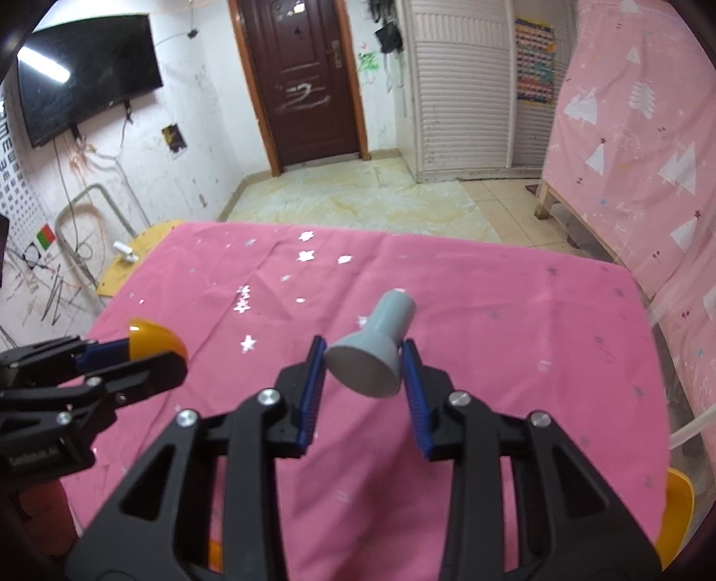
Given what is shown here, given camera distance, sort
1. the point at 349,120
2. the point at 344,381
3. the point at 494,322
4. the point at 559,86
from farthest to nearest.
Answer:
the point at 349,120 > the point at 559,86 > the point at 494,322 > the point at 344,381

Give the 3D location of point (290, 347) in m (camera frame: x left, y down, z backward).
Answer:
(0.050, 0.044, -0.180)

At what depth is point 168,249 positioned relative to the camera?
30.0 centimetres

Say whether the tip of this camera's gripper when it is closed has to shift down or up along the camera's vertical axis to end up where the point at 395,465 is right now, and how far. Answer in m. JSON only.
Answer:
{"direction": "down", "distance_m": 0.059}

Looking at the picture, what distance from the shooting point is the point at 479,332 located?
17.0 cm

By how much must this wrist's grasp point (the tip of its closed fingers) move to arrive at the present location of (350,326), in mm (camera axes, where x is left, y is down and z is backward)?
(10, -6, -58)

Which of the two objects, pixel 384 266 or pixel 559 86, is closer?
pixel 384 266

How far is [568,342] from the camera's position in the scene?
0.490 feet

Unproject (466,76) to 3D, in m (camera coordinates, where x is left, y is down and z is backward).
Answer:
(-0.645, -1.298, -1.288)

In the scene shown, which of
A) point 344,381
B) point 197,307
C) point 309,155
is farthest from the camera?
point 309,155

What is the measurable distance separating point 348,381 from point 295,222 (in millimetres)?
1695

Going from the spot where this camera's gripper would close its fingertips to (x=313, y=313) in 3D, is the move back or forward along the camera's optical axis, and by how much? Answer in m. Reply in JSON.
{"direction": "forward", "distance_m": 0.070}

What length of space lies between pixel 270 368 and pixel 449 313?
0.418 feet

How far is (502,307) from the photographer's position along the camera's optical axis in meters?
0.180

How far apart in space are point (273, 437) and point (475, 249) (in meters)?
0.213

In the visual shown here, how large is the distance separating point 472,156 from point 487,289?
188.7 centimetres

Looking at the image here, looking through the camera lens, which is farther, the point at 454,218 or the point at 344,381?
the point at 454,218

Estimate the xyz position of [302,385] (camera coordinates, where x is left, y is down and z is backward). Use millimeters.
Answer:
(20, 34, -85)

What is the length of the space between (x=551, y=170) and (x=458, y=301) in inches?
59.54

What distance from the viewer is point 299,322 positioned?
0.195 metres

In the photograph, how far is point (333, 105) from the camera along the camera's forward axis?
1.970 meters

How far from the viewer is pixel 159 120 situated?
1.057m

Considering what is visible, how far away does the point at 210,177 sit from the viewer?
1.700 meters

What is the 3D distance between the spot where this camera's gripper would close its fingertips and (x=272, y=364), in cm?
7.7

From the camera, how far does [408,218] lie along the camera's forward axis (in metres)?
1.565

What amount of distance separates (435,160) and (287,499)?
1965 millimetres
